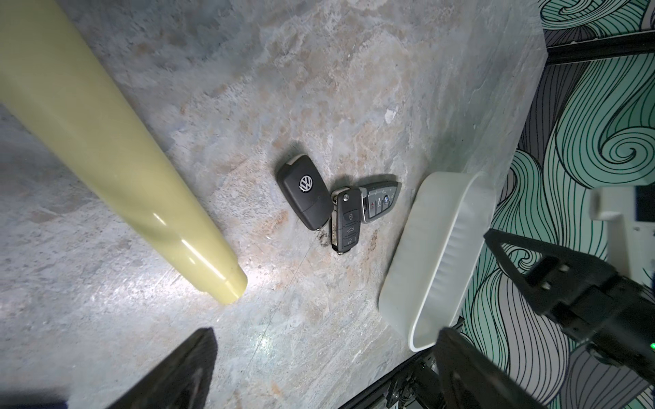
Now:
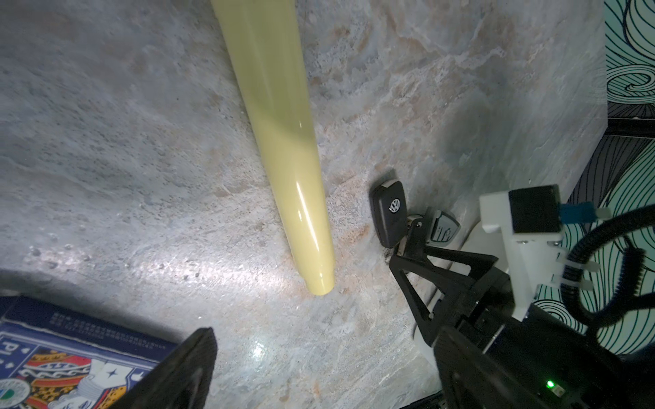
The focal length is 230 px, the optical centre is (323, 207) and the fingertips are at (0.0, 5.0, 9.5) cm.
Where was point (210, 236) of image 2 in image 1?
[49, 272]
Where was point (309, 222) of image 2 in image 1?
[176, 233]
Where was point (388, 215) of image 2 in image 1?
[301, 195]
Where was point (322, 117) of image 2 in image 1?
[172, 95]
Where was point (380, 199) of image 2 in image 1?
[285, 180]
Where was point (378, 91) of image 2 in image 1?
[247, 51]
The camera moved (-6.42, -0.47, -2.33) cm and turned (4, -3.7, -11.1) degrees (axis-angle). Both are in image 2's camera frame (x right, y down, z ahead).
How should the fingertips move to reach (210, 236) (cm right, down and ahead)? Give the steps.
In image 1: (49, 272)
Lens distortion: small
With the camera's turn undone = (49, 272) rotated by (-4, 3.7, 11.1) degrees = (71, 234)
Shift in x = 71 - 210 = -139 px
Pixels from centre = 71 - 323 = -252 px
Depth = (focal length · move right - pixels from centre · move ahead) / shift = (230 · (-6.42) - (-252) · (-2.33)) / (-139) = (-1476.6 - 587.16) / (-139) = -2063.76 / (-139) = 14.8 cm
Right of the camera ≈ -7.3 cm
Down from the camera ≈ 1.7 cm
Offset = (right, down, depth) - fingertips = (-7.3, 1.7, 14.8) - (0.0, 5.0, 9.5) = (-7.3, -3.3, 5.3) cm
If I closed now, would that point be between the fingertips? no
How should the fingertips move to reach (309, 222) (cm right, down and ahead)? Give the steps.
In image 1: (176, 233)
Lens distortion: small
With the camera's turn undone = (176, 233) rotated by (-4, 3.7, 11.1) degrees = (192, 221)
Shift in x = 192 - 309 = -117 px
Pixels from centre = 192 - 323 = -131 px
Depth = (focal length · move right - pixels from centre · move ahead) / shift = (230 · (-6.42) - (-131) · (-2.33)) / (-117) = (-1476.6 - 305.23) / (-117) = -1781.83 / (-117) = 15.2 cm
Right of the camera = (x - centre x) · depth / focal length = (309 - 323) · 15.2 / 230 = -0.9 cm
Down from the camera = (y - centre y) · depth / focal length = (222 - 207) · 15.2 / 230 = 1.0 cm
Offset = (right, down, depth) - fingertips = (-0.9, 1.0, 15.2) - (0.0, 5.0, 9.5) = (-0.9, -4.0, 5.7) cm
If I closed now, would that point be between the fingertips? no
